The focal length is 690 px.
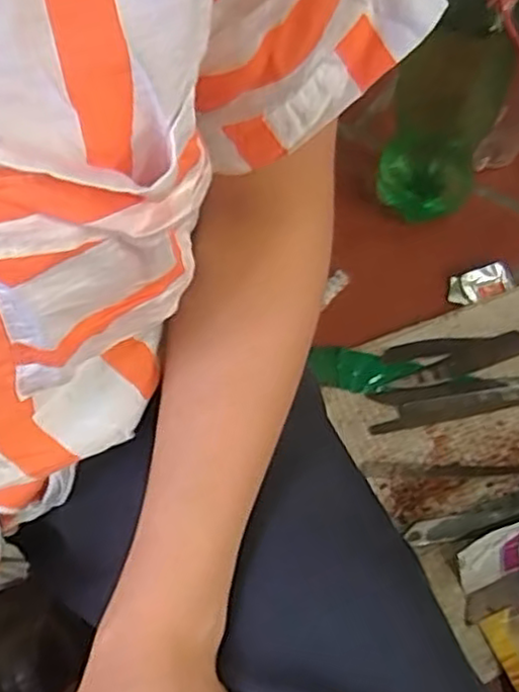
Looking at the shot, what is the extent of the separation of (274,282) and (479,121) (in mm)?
448

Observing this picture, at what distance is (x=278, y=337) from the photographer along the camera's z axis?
12.71 inches

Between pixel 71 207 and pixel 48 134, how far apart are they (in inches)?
0.86

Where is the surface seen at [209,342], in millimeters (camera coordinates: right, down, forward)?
(-21, -2, 320)

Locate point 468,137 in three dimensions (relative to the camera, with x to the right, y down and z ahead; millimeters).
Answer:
(214, -213, 670)

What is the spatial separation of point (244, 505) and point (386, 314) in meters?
0.422

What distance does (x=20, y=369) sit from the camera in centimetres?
25.8

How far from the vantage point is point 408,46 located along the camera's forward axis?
0.816ft

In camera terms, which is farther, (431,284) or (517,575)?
(431,284)

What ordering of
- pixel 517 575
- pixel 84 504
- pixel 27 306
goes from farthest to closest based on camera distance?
pixel 517 575
pixel 84 504
pixel 27 306

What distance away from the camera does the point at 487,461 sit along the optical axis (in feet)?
2.016

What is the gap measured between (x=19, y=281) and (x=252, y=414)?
0.455 ft

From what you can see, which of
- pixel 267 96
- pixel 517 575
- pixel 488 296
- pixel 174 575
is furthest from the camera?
pixel 488 296

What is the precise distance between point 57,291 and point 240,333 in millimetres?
111

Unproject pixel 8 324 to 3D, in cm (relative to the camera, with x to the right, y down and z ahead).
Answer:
(-7.7, -0.7, 22.7)

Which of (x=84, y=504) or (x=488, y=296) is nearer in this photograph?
(x=84, y=504)

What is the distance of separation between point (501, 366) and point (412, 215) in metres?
0.200

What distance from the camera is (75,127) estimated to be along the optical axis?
19.4 cm

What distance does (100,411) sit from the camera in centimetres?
32.0

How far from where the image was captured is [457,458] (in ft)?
2.023

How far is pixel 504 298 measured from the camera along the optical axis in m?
0.692

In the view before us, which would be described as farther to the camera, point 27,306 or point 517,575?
point 517,575

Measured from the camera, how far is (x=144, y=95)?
0.198 meters
